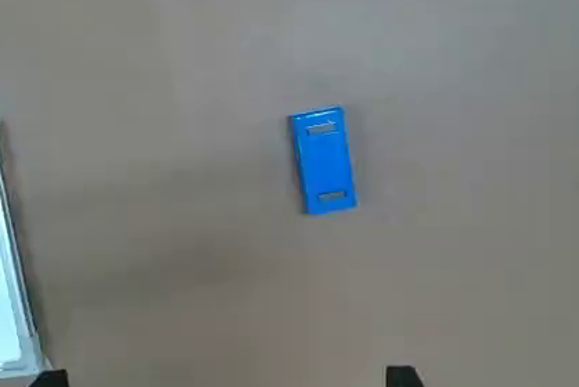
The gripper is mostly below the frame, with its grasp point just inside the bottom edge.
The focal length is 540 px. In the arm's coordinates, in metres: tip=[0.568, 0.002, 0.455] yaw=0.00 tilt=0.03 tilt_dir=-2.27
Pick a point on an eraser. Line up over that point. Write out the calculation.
Eraser: pixel (322, 160)
Spot straight below the gripper: (263, 176)
Error right in the picture ≈ 0.062 m
Error up in the picture ≈ 0.021 m
Picture right, in the arm's axes = (cos(yaw), sin(yaw)) = (cos(0.00), sin(0.00)) = (1.000, 0.000)
Picture up, in the arm's axes = (-sin(yaw), cos(yaw)) = (0.000, 1.000)
Move = error right * picture right + error up * picture up = 0.062 * (1.000, 0.000) + 0.021 * (0.000, 1.000) = (0.062, 0.021) m
Goal = tip + move = (0.568, 0.002) + (0.062, 0.021) = (0.630, 0.023) m
Length of the move = sqrt(0.062^2 + 0.021^2) = 0.065 m
Lined up before the move (within 0.02 m)? 0.065 >= 0.02, so no
